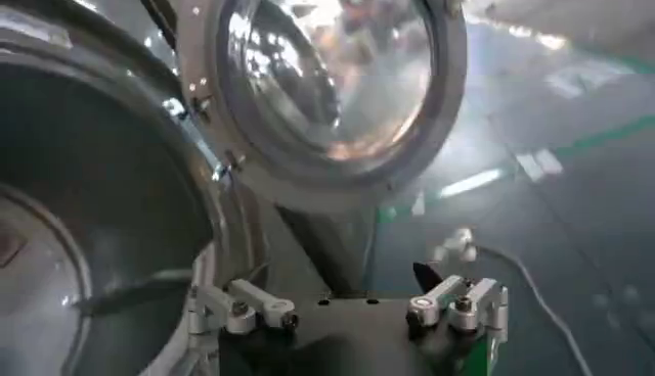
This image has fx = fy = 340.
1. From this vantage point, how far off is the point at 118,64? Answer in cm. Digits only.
49.1
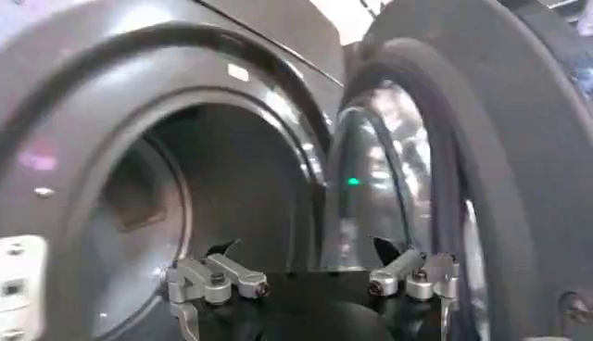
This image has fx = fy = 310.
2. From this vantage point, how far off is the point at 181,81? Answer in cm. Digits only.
37.4
